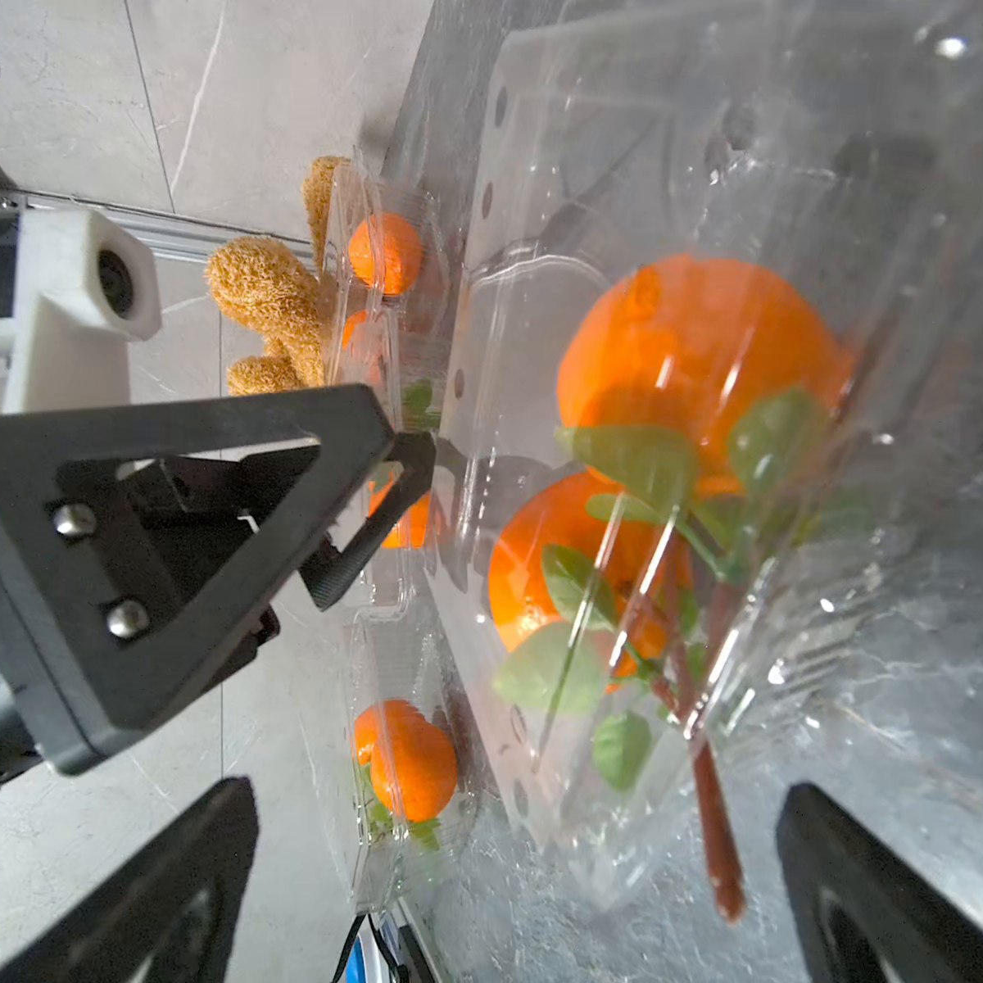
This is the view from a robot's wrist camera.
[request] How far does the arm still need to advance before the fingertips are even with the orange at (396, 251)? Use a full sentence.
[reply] Counting only the direction the gripper points, the orange at (396, 251) is ahead of the jaw tips by 39.1cm.
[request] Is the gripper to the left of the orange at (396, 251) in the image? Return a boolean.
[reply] False
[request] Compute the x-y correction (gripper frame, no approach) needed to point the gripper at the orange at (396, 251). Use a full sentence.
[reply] To center the orange at (396, 251) on the tool axis, the gripper moves 10.1cm left and 5.4cm up.
